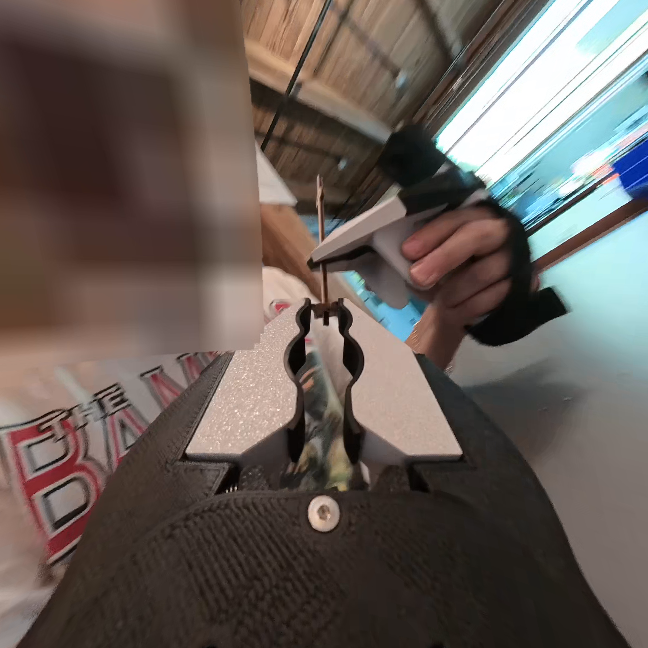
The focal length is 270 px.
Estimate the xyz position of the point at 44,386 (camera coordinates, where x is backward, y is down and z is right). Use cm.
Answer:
(-22.2, 5.1, -22.8)

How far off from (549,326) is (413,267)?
257 millimetres

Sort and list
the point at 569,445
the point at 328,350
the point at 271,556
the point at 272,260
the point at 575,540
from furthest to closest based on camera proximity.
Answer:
1. the point at 272,260
2. the point at 328,350
3. the point at 569,445
4. the point at 575,540
5. the point at 271,556

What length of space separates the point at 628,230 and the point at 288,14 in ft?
10.88

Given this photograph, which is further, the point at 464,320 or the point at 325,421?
the point at 325,421

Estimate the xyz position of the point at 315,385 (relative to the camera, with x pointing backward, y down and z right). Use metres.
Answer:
(-0.331, 0.075, -0.010)

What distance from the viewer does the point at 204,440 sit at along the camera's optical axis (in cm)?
6.6

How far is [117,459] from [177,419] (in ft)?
0.70

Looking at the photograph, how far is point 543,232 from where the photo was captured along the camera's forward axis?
115.8cm

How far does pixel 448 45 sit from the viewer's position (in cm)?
346.2

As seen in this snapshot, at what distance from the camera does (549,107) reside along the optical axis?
14.618ft

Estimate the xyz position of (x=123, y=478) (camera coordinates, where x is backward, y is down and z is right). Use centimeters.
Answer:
(-5.8, 3.3, -4.3)

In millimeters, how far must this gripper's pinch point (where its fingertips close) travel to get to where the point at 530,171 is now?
6720

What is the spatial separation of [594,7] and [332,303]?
6725mm

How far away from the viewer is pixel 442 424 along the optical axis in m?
0.07

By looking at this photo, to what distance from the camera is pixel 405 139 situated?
0.23 meters

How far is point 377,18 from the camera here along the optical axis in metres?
2.88

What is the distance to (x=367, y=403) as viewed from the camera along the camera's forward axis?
2.98 inches

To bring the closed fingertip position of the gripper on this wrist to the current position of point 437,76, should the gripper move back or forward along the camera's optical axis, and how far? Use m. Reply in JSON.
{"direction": "forward", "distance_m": 4.022}

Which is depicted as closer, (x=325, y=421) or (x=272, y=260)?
(x=325, y=421)

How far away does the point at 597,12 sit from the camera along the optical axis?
12.262ft

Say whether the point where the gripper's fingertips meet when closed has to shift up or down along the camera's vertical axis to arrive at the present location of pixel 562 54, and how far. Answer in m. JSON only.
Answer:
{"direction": "up", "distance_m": 4.021}

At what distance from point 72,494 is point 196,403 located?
0.22 metres

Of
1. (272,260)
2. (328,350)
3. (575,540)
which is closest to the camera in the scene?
(575,540)

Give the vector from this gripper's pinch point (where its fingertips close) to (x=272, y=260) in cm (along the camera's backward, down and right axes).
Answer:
(-85.8, -22.1, -19.1)

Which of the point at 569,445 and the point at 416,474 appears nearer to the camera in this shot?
the point at 416,474

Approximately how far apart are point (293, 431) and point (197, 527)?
1.12 inches
